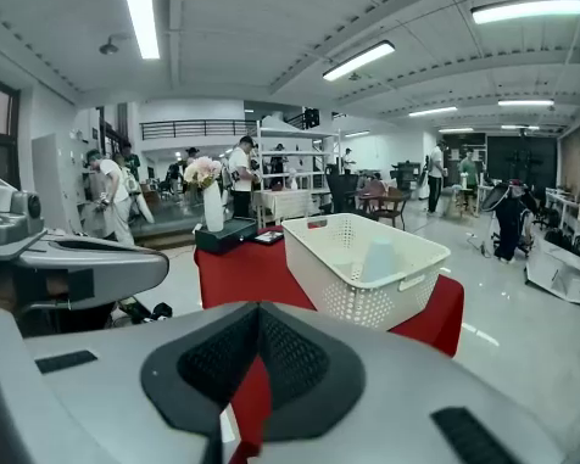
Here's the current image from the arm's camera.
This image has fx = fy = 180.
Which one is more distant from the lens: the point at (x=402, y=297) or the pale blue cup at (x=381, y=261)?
pale blue cup at (x=381, y=261)

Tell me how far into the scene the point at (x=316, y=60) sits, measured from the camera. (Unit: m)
2.07

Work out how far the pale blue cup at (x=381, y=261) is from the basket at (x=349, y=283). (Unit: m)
0.23

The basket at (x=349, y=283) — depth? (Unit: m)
0.25

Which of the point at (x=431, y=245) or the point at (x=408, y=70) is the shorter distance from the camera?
point at (x=431, y=245)

